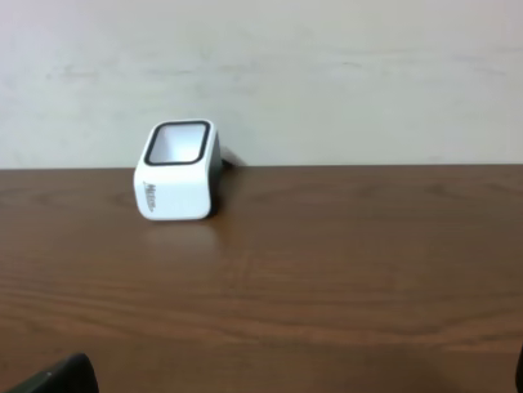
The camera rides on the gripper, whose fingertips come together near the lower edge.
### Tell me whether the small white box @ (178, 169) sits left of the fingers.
Yes.

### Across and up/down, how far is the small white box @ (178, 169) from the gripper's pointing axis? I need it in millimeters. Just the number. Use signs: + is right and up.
(-133, -60)

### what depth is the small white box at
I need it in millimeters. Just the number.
463

